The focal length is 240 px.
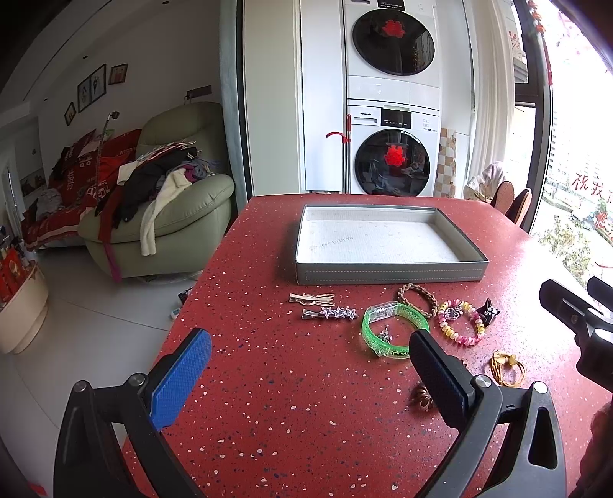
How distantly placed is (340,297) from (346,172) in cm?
107.4

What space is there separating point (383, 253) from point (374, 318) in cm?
14.2

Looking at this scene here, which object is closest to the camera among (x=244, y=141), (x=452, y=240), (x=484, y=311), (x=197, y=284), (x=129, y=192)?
(x=484, y=311)

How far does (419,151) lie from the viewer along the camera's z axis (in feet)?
4.054

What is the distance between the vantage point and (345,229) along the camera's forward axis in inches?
17.20

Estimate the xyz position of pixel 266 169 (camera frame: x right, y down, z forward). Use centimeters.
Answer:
(-22.1, -47.5, 114.1)

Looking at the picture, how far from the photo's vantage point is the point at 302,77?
1084 millimetres

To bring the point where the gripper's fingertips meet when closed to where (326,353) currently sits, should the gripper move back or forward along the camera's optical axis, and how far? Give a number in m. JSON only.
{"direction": "forward", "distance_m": 0.094}

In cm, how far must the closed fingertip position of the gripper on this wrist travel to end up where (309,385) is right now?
10.1

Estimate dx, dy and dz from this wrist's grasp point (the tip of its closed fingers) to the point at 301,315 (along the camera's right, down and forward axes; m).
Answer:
(-0.009, 0.027, 0.138)

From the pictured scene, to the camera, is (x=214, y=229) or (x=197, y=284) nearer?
(x=197, y=284)

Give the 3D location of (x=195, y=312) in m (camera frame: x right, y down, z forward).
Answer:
(-0.145, 0.065, 0.275)

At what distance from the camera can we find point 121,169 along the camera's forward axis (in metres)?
0.859

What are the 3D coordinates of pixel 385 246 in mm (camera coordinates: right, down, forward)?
(127, -26, 379)

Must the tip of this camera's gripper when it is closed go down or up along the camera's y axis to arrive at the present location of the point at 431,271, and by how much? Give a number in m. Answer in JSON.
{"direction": "up", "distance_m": 0.023}

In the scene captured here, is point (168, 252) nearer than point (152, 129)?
Yes

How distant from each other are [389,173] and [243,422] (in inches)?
58.15

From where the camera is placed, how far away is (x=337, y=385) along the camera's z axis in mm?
192

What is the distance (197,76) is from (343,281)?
2.218m

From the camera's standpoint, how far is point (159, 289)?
1142mm

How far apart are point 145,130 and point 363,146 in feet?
5.233

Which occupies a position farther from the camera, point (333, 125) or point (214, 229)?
point (333, 125)

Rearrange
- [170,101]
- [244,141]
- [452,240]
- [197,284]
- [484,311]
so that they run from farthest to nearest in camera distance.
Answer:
[170,101]
[244,141]
[452,240]
[197,284]
[484,311]

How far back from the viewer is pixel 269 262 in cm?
36.5

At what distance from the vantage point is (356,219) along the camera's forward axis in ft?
1.548

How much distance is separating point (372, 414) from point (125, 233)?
122.6cm

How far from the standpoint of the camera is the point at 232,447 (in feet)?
0.468
